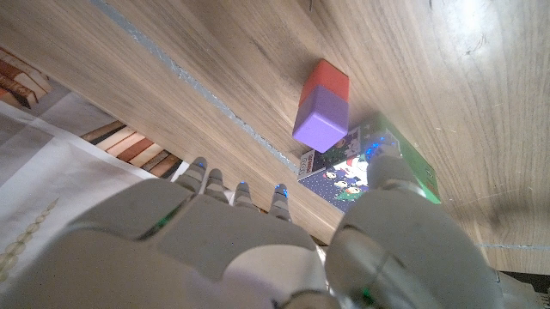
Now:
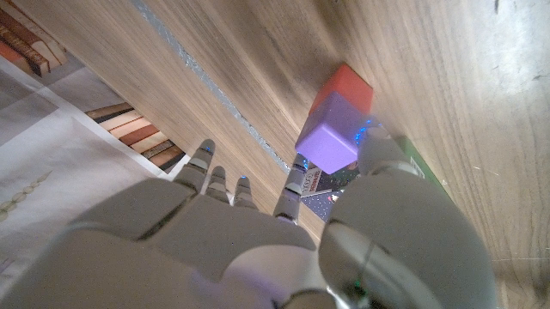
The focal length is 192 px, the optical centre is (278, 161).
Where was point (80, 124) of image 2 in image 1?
[77, 148]
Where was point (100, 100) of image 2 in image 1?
[92, 122]
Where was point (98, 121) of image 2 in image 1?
[94, 143]
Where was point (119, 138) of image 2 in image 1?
[117, 156]
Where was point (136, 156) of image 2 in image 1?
[136, 171]
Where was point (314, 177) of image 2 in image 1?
[309, 160]
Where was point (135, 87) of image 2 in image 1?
[127, 104]
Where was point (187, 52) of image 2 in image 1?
[180, 66]
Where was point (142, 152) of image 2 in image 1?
[141, 166]
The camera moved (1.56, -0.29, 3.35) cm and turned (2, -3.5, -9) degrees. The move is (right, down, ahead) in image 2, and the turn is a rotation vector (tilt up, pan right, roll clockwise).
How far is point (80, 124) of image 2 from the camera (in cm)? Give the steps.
Same point in image 1: (77, 148)
Lens distortion: small
Without the rotation = (77, 148) rotated by (-2, 3.5, 9) degrees = (105, 127)
Disparity in x = 105 - 80 = 25 px
Pixels from centre = 105 - 278 = -173 px
Depth = (focal length × move right - pixels from centre × move ahead) / disparity = (192 × 1.56 - (-173) × 3.35) / 25 = (299.52 - (-579.55)) / 25 = 879.07 / 25 = 35.2 cm
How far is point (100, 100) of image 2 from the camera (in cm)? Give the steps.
Same point in image 1: (92, 122)
Lens distortion: small
Without the rotation = (92, 122) rotated by (-2, 3.5, 9) degrees = (122, 105)
Disparity in x = 122 - 100 = 22 px
Pixels from centre = 122 - 278 = -156 px
Depth = (focal length × move right - pixels from centre × move ahead) / disparity = (192 × 1.56 - (-156) × 3.35) / 22 = (299.52 - (-522.6)) / 22 = 822.12 / 22 = 37.4 cm
